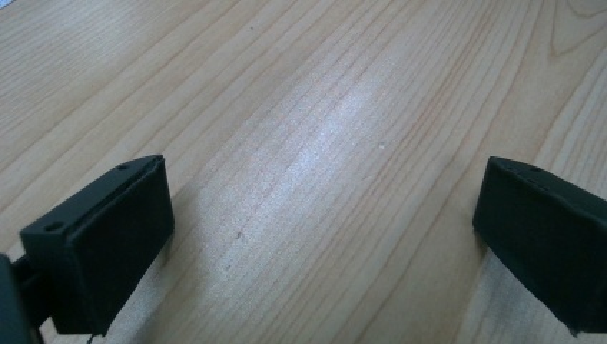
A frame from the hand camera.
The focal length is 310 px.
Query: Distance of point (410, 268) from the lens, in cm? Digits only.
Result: 9
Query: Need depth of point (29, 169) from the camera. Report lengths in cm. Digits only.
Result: 10
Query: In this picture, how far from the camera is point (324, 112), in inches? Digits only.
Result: 4
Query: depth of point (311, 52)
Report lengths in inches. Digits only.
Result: 5
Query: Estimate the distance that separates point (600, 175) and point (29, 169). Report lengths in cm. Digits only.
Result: 20
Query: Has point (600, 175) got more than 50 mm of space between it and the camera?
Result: yes
